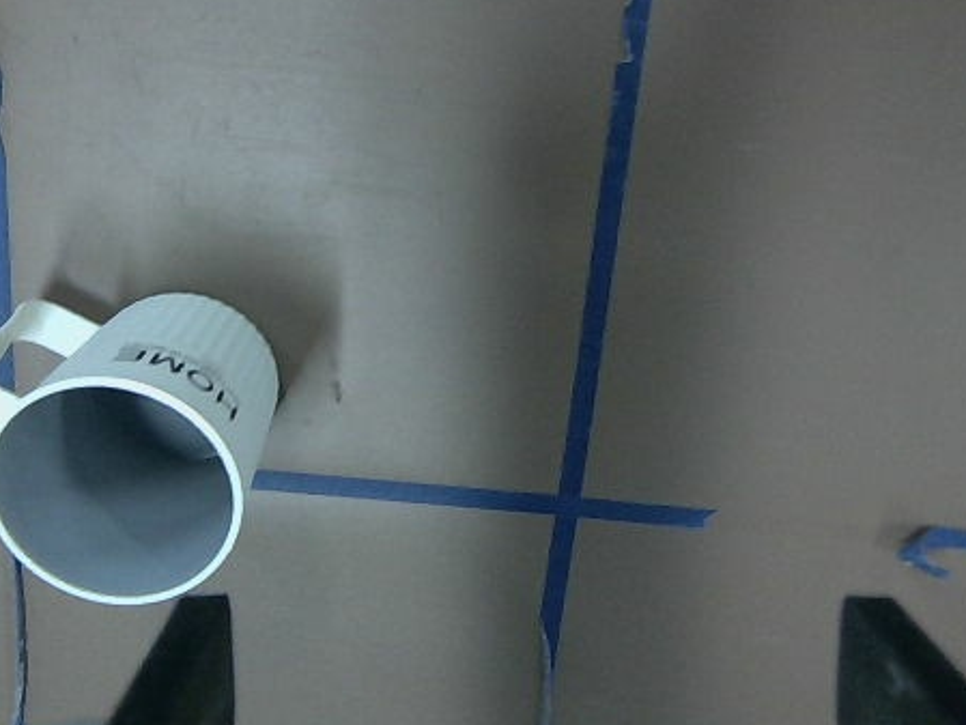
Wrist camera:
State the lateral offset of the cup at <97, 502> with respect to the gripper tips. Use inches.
Left: 5.3 inches.
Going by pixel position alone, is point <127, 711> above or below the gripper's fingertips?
Below.
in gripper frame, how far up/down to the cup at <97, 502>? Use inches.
Down: 1.7 inches.
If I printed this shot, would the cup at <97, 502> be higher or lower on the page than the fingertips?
Higher.
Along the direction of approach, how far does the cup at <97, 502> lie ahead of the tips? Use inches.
7.0 inches.
